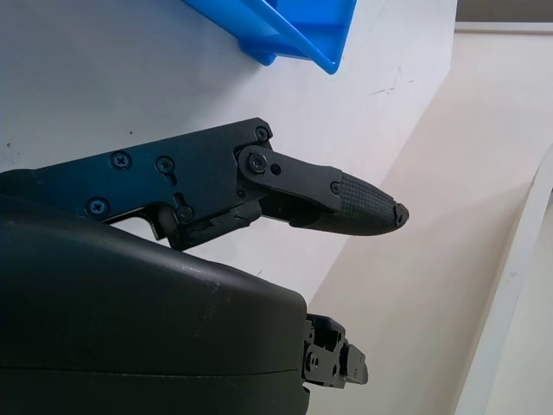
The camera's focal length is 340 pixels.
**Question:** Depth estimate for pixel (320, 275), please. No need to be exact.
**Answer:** About 483 mm.

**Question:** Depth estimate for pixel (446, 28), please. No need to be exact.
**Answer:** About 593 mm.

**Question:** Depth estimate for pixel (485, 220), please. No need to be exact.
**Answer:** About 648 mm.

